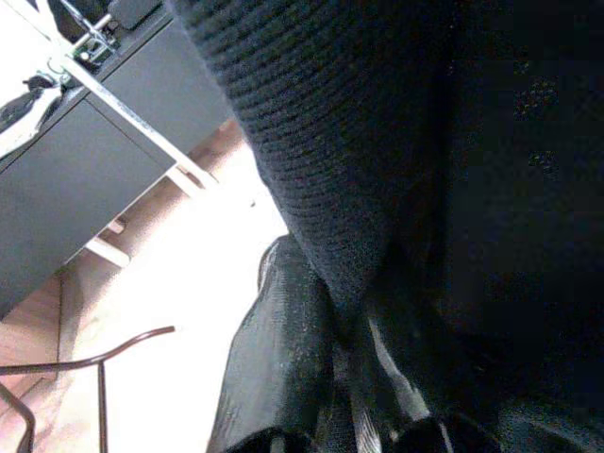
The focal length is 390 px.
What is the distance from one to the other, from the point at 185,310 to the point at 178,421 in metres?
0.264

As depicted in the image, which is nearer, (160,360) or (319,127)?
(319,127)

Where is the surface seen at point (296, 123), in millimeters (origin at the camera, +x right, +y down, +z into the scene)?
(-1, -14, 54)

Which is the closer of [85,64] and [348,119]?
[348,119]

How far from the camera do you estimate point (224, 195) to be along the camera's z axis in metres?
0.799

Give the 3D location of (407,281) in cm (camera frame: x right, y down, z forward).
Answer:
(1.7, 0.9, 6.3)

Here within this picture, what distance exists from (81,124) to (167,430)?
0.742 m

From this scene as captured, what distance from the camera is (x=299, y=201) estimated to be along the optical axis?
5.7 centimetres

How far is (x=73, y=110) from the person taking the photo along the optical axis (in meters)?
0.904

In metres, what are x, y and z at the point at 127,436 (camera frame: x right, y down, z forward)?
(-0.400, 0.477, 0.850)

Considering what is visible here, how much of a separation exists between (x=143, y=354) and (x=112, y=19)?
87.8 cm

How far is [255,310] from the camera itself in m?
0.064

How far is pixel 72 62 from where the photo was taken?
0.639 metres

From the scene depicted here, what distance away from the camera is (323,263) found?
6.3cm

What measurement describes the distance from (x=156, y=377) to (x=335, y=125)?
3.274 feet

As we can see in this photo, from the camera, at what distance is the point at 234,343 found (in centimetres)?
6.3

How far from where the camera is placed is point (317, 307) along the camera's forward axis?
2.38 inches

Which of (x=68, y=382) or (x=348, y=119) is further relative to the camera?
(x=68, y=382)

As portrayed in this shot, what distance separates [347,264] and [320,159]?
0.018 metres

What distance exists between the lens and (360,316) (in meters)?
0.063
